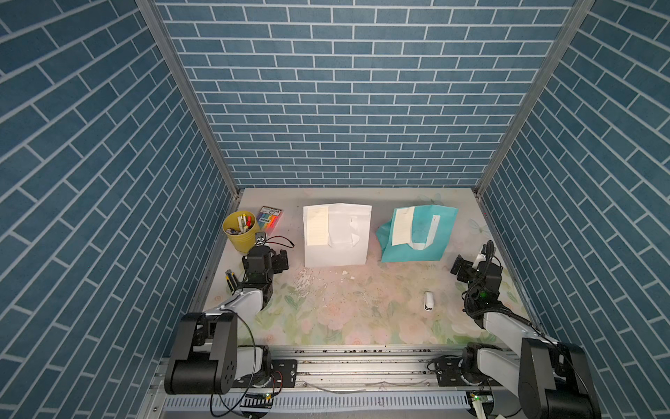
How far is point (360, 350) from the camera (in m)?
0.821
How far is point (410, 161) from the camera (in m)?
1.142
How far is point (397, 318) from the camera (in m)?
0.858
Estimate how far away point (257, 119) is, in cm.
98.6
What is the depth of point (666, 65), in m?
0.537
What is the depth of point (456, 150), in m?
1.098
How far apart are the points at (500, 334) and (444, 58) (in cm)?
80.6
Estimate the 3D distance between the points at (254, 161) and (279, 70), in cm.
42.2
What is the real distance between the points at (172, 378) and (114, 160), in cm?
51.8
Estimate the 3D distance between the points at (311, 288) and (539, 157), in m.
0.921
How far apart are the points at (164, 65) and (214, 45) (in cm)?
16.7
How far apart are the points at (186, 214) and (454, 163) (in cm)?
110.1
